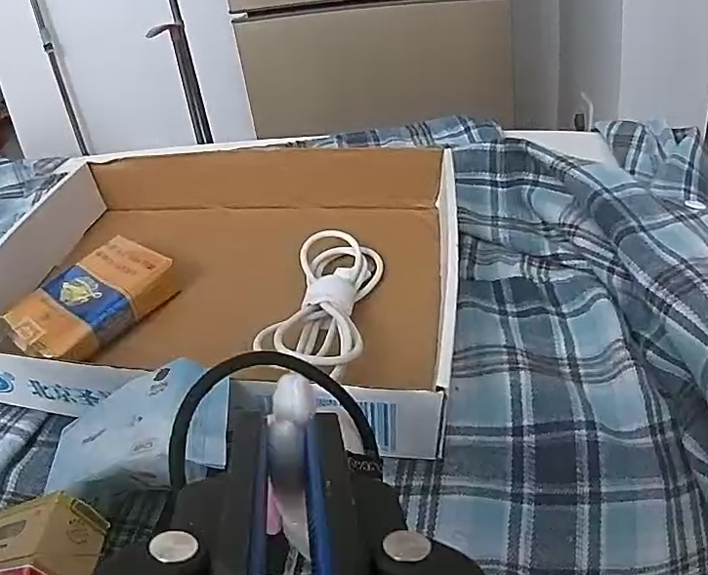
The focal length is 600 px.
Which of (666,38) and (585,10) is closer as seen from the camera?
(666,38)

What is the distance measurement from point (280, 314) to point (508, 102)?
952 millimetres

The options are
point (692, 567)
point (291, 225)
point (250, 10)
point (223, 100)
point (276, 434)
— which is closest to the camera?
point (276, 434)

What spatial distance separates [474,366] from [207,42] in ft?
5.042

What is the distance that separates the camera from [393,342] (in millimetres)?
273

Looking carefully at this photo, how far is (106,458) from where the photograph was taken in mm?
175

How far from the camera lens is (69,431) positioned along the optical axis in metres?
0.204

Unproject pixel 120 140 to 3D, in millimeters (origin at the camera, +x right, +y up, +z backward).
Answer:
(-717, 461, -1725)

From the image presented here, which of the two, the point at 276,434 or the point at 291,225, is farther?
the point at 291,225

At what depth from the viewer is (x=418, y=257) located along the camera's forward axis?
323 millimetres

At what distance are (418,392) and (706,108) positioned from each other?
130.4 cm

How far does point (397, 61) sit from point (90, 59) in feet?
3.359

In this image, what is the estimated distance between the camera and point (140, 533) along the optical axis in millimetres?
197

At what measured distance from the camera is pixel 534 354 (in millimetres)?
258

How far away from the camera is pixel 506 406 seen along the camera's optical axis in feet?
0.775

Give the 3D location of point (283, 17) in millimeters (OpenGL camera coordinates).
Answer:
(-119, 497, -1021)

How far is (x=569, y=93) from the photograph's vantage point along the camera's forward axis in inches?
58.76

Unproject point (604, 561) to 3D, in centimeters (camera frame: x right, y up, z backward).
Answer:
(8.8, -9.2, -17.7)

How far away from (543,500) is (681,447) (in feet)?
0.210

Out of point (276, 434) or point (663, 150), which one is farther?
point (663, 150)

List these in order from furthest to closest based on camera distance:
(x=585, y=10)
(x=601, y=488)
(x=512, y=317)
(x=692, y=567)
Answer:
1. (x=585, y=10)
2. (x=512, y=317)
3. (x=601, y=488)
4. (x=692, y=567)

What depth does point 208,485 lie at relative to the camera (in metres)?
0.093

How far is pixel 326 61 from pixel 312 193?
800 mm
